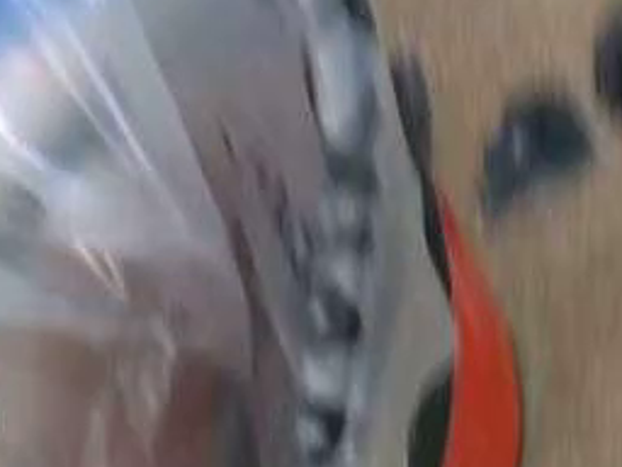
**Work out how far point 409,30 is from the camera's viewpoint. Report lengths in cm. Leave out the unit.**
49.2

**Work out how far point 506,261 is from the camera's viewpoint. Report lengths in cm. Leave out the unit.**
43.2

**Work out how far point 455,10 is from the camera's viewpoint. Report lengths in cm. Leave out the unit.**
48.2

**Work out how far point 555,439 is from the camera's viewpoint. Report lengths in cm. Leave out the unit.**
39.9

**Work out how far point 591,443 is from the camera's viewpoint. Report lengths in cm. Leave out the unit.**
39.1

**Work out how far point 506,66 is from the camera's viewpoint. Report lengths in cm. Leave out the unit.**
46.0

